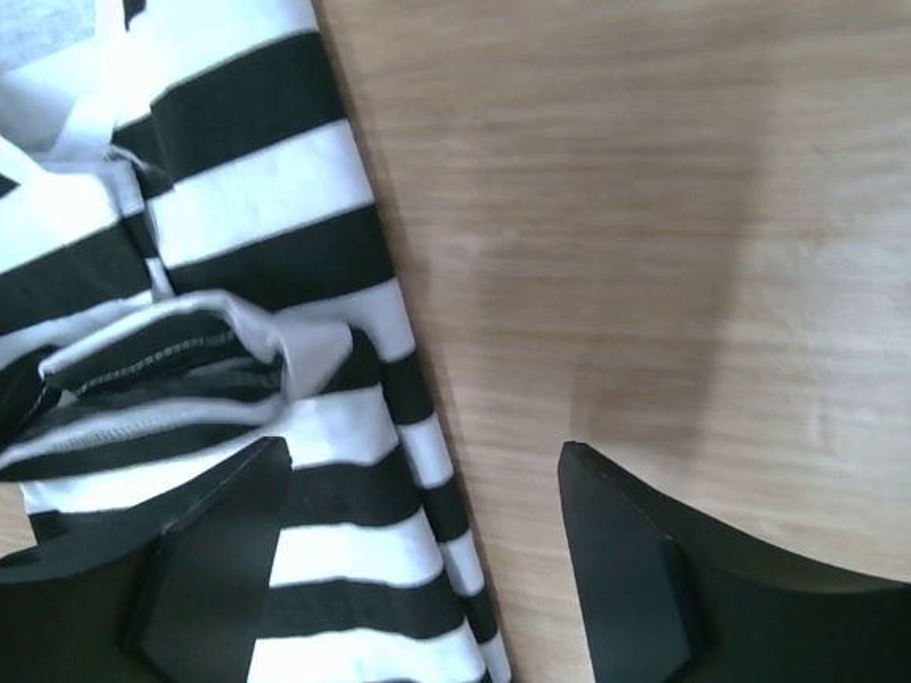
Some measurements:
**Question:** How much approach distance remains between the fingertips and the striped fabric at column 163, row 236? In metres, please.
**Answer:** 0.051

**Question:** Side of the striped fabric at column 163, row 236 with respect to the end effector: left or right?
**Answer:** left

